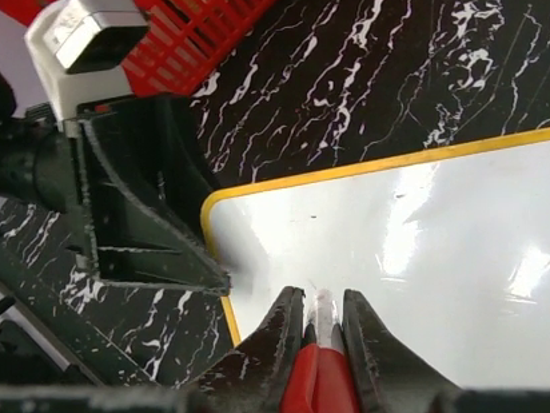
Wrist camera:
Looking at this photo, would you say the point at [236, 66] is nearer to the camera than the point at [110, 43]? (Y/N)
N
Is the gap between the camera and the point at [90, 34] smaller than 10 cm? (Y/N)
N
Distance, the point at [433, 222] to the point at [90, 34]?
20.5 cm
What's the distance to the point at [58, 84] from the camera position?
30.6 cm
